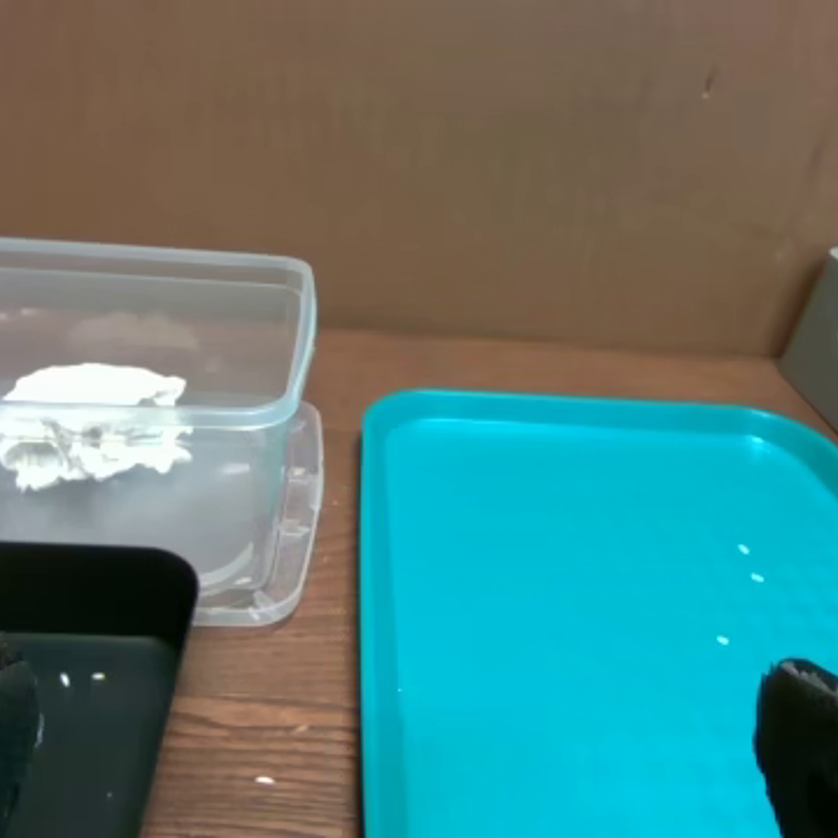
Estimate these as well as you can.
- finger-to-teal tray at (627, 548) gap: 32.2 centimetres
